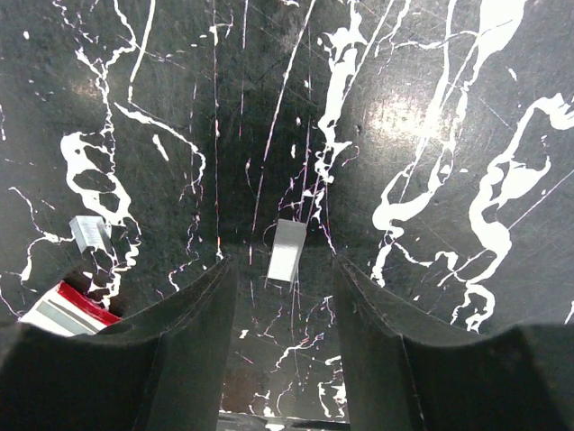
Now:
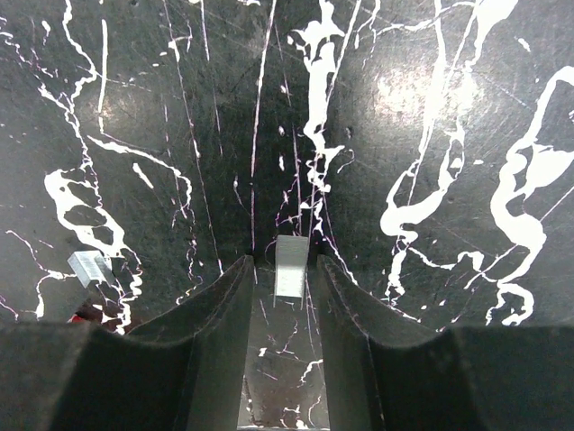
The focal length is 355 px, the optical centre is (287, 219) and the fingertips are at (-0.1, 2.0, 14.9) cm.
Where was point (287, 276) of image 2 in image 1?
[280, 259]
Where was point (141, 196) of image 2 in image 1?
[155, 167]
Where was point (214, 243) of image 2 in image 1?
[217, 220]
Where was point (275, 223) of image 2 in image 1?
[277, 207]
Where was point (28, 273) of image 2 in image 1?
[22, 233]
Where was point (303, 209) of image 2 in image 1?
[305, 196]
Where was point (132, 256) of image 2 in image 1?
[133, 226]
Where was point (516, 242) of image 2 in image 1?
[486, 246]
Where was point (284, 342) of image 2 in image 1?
[266, 325]
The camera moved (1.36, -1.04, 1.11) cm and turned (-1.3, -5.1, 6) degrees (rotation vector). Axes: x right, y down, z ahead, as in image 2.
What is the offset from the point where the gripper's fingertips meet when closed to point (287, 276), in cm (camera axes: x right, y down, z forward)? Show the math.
Same point in image 1: (280, 259)
Lens distortion: small
With the camera's turn undone = (280, 259) rotated by (1.3, 5.1, -6) degrees = (315, 250)
Parallax in x = 315 - 287 = 28 px
Pixels from centre = 315 - 287 = 28 px
Depth = (focal length * move right - pixels from centre * move ahead) / parallax = (355 * 1.36 - 28 * 1.11) / 28 = (482.8 - 31.08) / 28 = 451.72 / 28 = 16.1 cm
Right of the camera = (x - centre x) * depth / focal length = (287 - 287) * 16.1 / 355 = 0.0 cm
Down from the camera = (y - centre y) * depth / focal length = (276 - 219) * 16.1 / 355 = 2.6 cm
Offset = (right, down, depth) - fingertips = (0.0, 2.6, 16.1) - (-0.1, 2.0, 14.9) = (0.1, 0.6, 1.2) cm
Between the fingers? maybe
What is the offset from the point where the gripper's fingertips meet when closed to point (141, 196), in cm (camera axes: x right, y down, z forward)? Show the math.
Same point in image 1: (155, 167)
Lens distortion: small
With the camera's turn undone = (155, 167) rotated by (1.3, 5.1, -6) degrees = (185, 172)
Parallax in x = 185 - 141 = 44 px
Pixels from centre = 185 - 287 = -102 px
Depth = (focal length * move right - pixels from centre * move ahead) / parallax = (355 * 1.36 - (-102) * 1.11) / 44 = (482.8 - (-113.22)) / 44 = 596.02 / 44 = 13.5 cm
Right of the camera = (x - centre x) * depth / focal length = (141 - 287) * 13.5 / 355 = -5.6 cm
Down from the camera = (y - centre y) * depth / focal length = (196 - 219) * 13.5 / 355 = -0.9 cm
Offset = (right, down, depth) - fingertips = (-5.6, -0.9, 13.5) - (-0.1, 2.0, 14.9) = (-5.5, -2.9, -1.4) cm
Between the fingers? no
